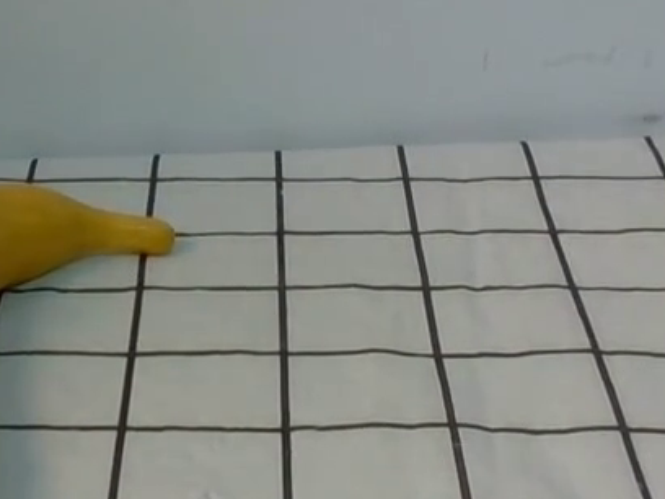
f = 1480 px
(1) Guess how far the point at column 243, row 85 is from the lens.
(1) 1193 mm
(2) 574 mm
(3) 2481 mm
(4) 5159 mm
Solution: 2
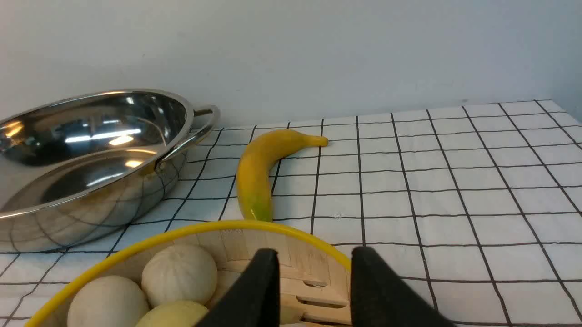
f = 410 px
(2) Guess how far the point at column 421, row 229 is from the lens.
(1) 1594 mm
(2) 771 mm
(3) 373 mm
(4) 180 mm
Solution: 3
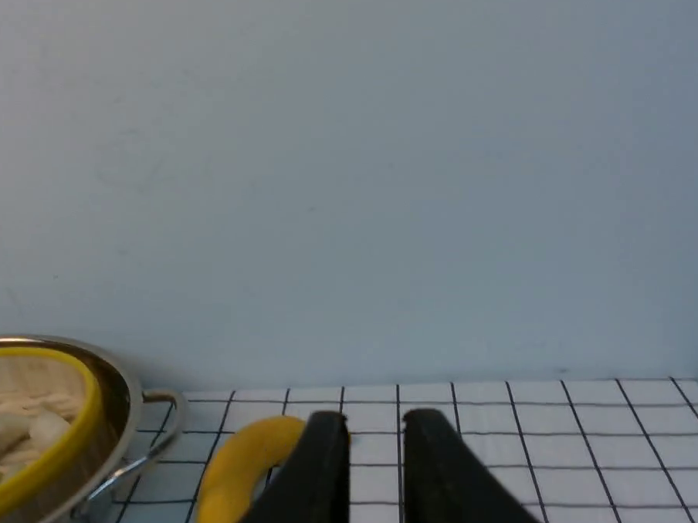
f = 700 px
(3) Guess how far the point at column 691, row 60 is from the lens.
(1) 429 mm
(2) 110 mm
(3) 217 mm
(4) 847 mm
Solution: 1
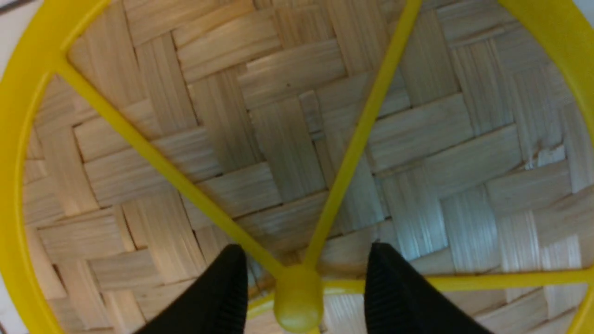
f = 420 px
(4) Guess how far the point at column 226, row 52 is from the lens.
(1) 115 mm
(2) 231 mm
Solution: 1
